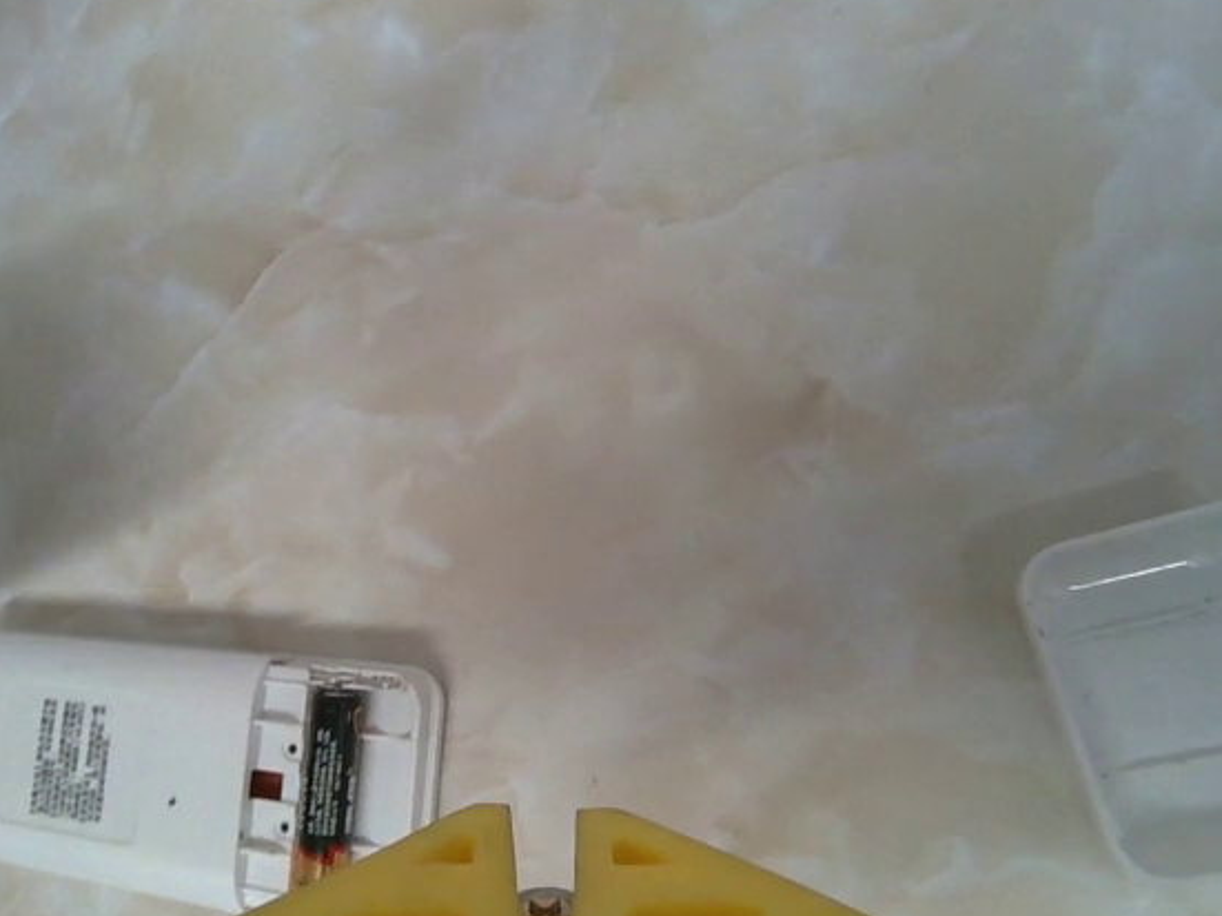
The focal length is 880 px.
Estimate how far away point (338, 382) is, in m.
0.208
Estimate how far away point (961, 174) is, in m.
0.169
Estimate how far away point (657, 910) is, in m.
0.071
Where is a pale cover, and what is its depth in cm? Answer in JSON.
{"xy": [1141, 684], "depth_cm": 14.6}
